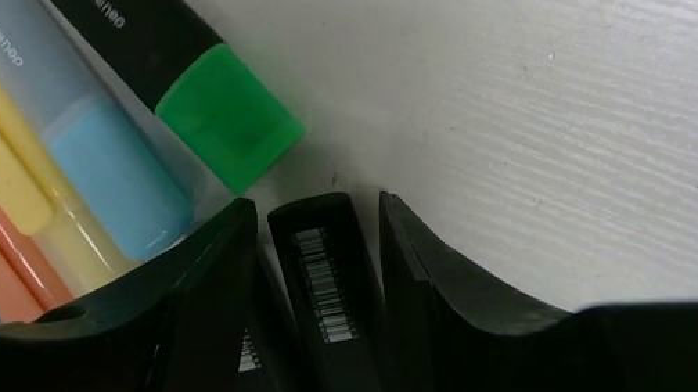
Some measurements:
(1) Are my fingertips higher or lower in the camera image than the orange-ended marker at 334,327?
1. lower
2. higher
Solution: 2
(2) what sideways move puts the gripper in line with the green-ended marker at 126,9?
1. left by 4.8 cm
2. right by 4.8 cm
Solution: 1
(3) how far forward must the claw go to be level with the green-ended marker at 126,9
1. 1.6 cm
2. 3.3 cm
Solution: 2
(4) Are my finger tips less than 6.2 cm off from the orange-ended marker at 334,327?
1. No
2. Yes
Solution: 2
